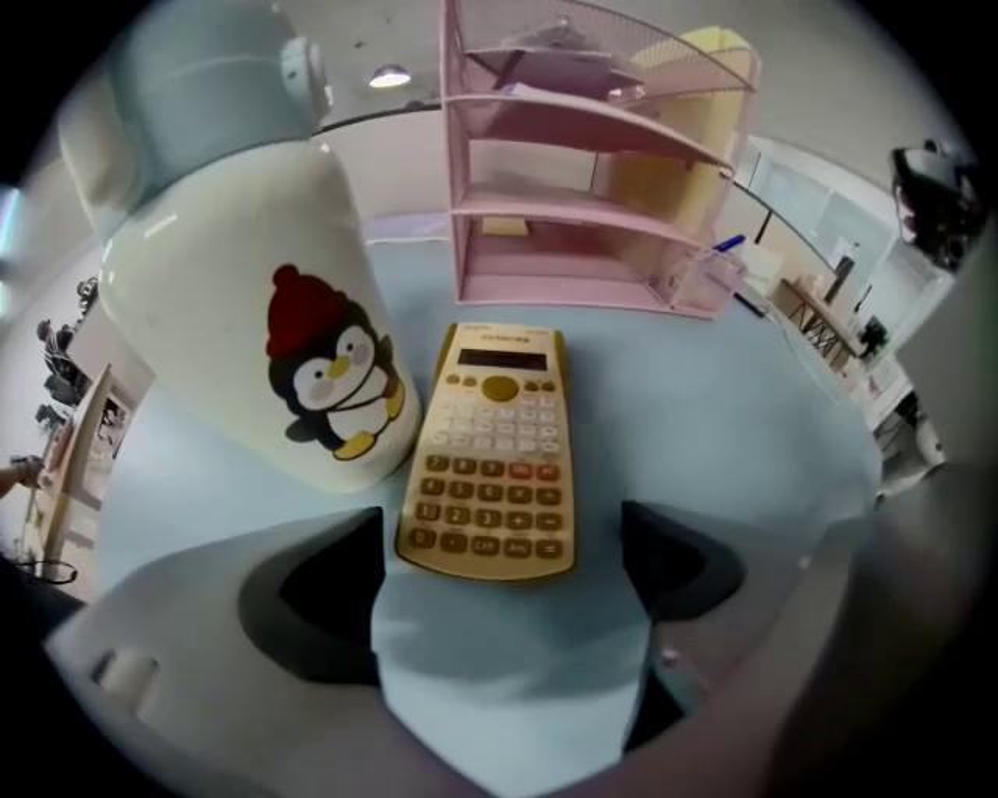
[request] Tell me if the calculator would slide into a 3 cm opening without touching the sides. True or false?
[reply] false
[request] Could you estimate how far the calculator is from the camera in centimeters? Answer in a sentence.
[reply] Judging by eye, the calculator is 8.6 cm from the camera.
